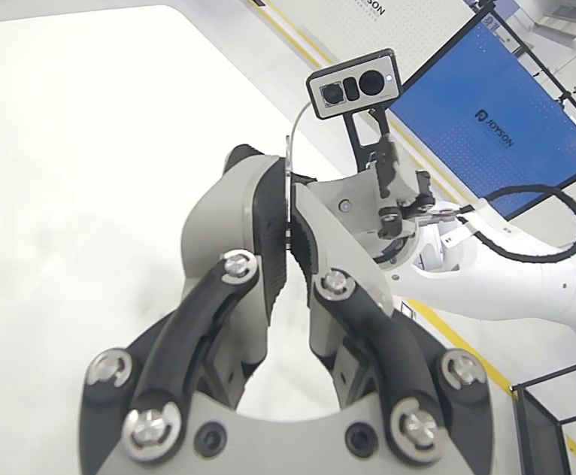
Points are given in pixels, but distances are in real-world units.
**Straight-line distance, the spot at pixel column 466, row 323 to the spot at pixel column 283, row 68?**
around 205.0 centimetres

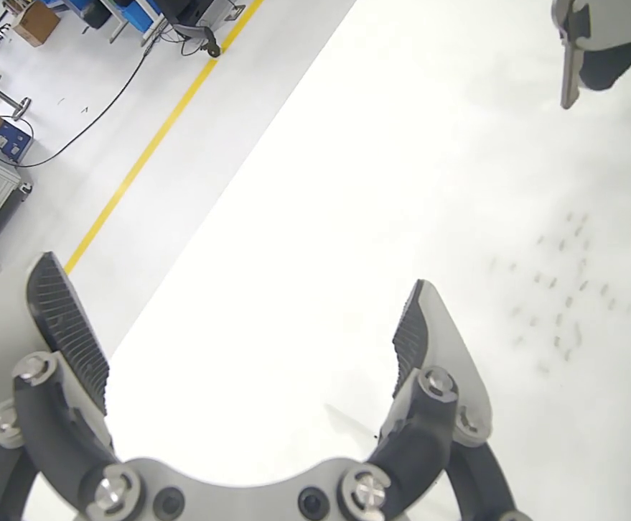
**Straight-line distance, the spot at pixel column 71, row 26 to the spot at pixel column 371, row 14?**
around 518.2 centimetres

